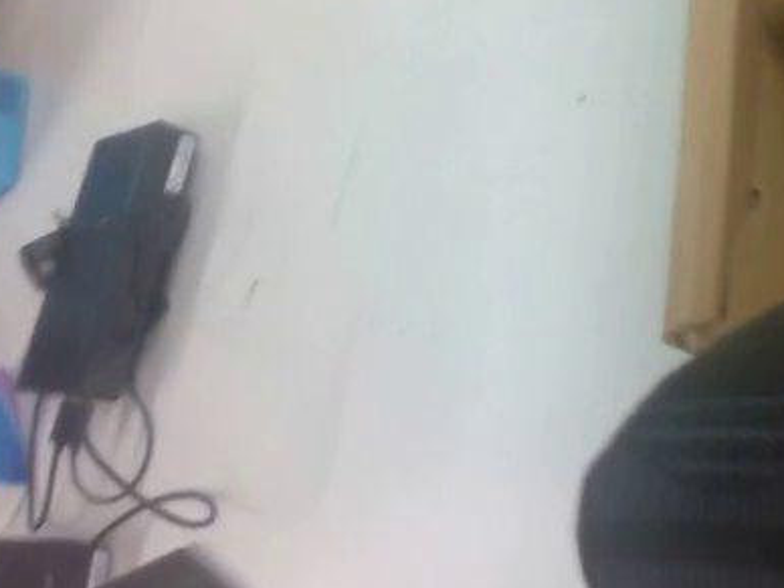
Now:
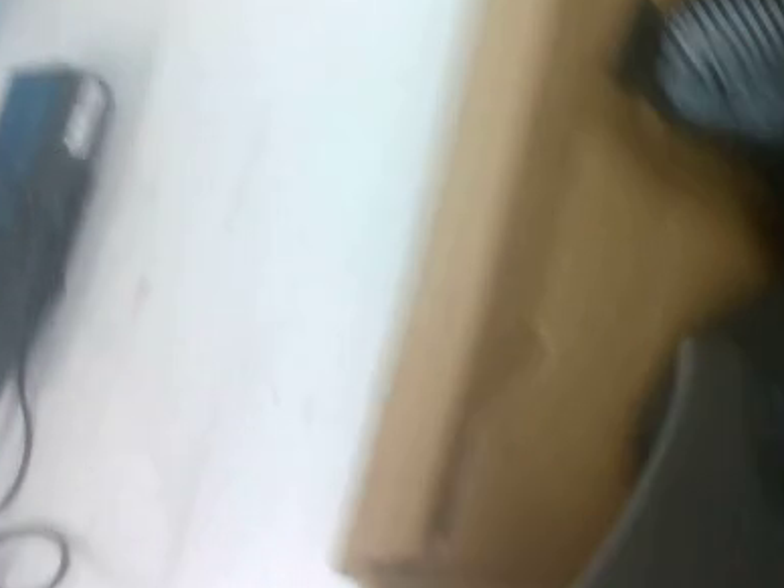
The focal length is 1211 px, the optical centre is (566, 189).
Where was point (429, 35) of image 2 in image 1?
[500, 41]
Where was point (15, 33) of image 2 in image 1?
[67, 126]
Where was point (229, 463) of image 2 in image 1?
[364, 391]
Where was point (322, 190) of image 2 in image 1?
[418, 173]
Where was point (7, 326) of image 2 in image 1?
[124, 338]
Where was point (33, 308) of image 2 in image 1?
[144, 322]
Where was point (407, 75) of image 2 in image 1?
[484, 74]
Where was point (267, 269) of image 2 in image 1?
[376, 242]
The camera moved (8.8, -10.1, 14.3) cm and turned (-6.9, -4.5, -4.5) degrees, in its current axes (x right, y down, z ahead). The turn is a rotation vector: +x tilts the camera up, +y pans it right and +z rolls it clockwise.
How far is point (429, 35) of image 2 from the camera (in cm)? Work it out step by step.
Same point in image 1: (500, 41)
Lens distortion: small
Without the rotation = (500, 41) rotated by (6.9, 4.5, 4.5) degrees = (613, -111)
Disparity in x = 613 - 429 = 184 px
Pixels from centre = 613 - 566 = 47 px
Depth = (focal length * move right - pixels from centre * move ahead) / disparity = (1211 * 8.8 - 47 * 14.3) / 184 = (10656.8 - 672.1) / 184 = 9984.7 / 184 = 54.3 cm
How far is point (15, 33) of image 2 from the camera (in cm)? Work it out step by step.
Same point in image 1: (67, 126)
Lens distortion: small
Without the rotation = (67, 126) rotated by (6.9, 4.5, 4.5) degrees = (180, -53)
Disparity in x = 180 - 15 = 165 px
Pixels from centre = 180 - 566 = -386 px
Depth = (focal length * move right - pixels from centre * move ahead) / disparity = (1211 * 8.8 - (-386) * 14.3) / 165 = (10656.8 - (-5519.8)) / 165 = 16176.6 / 165 = 98.0 cm
